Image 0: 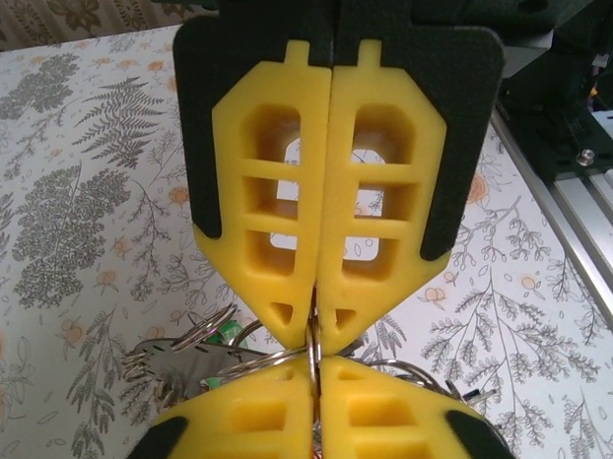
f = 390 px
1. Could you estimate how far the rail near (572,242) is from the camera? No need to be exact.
about 29 centimeters
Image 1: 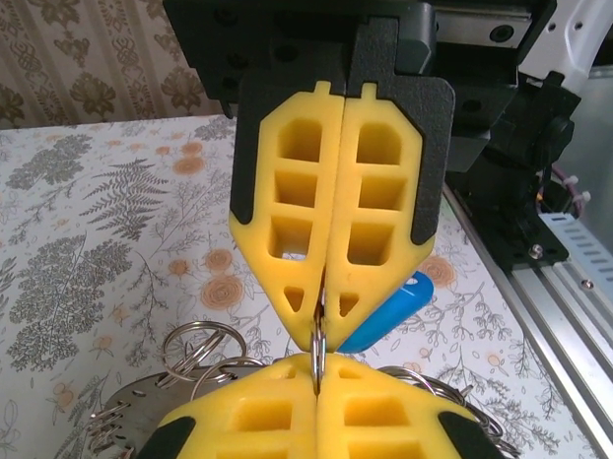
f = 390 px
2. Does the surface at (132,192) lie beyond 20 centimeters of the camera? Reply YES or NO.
YES
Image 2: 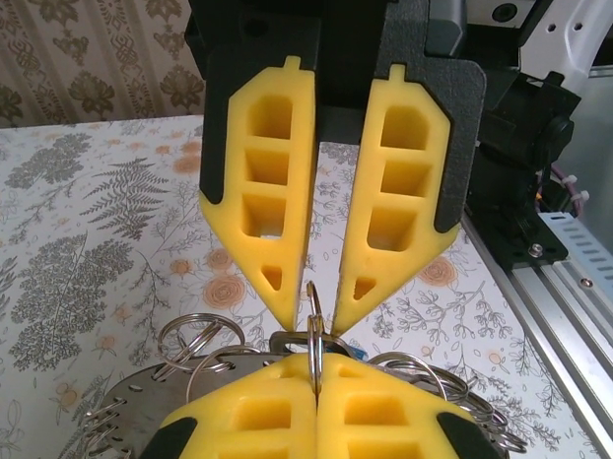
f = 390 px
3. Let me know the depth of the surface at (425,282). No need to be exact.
about 36 centimeters
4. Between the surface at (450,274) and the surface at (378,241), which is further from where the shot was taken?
the surface at (450,274)
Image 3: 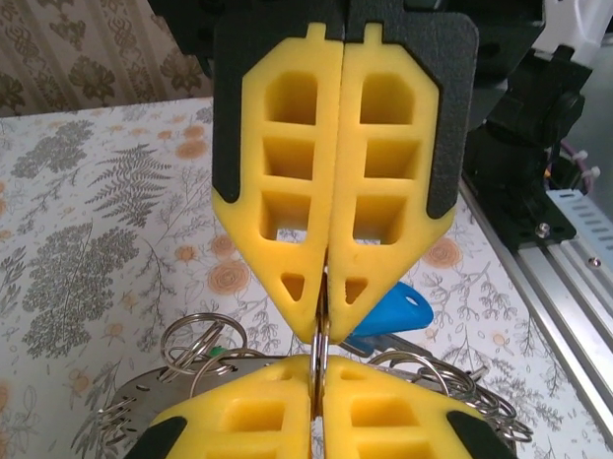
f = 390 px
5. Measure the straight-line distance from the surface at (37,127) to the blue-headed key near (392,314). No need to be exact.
about 64 centimeters
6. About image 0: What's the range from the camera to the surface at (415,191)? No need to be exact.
about 7 centimeters
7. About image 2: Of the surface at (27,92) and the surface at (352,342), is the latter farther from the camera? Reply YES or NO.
NO
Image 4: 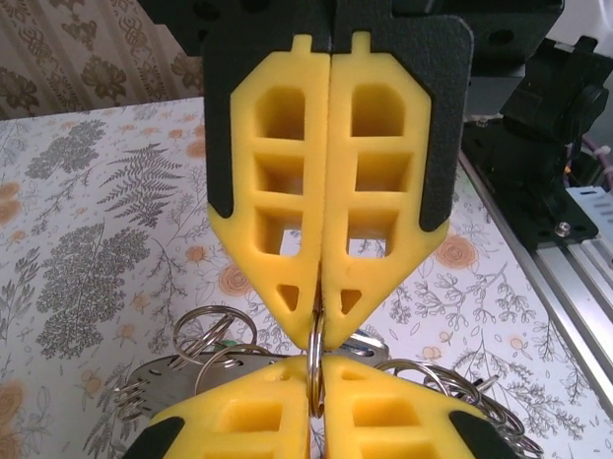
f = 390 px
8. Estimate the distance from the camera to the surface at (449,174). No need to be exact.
about 7 centimeters
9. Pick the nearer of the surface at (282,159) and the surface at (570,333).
the surface at (282,159)
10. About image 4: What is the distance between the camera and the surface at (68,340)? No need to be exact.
about 32 centimeters
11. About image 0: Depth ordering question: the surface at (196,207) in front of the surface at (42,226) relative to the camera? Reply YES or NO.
YES
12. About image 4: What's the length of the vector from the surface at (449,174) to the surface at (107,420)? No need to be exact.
about 31 centimeters
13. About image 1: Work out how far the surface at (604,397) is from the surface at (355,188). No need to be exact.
about 31 centimeters
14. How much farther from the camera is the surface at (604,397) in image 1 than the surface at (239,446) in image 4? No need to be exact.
22 centimeters
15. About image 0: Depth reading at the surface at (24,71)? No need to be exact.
about 50 centimeters
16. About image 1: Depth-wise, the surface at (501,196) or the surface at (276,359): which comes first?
the surface at (276,359)
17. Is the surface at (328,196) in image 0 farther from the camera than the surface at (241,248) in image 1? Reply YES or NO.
NO
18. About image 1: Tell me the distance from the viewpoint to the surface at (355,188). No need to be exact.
about 9 centimeters
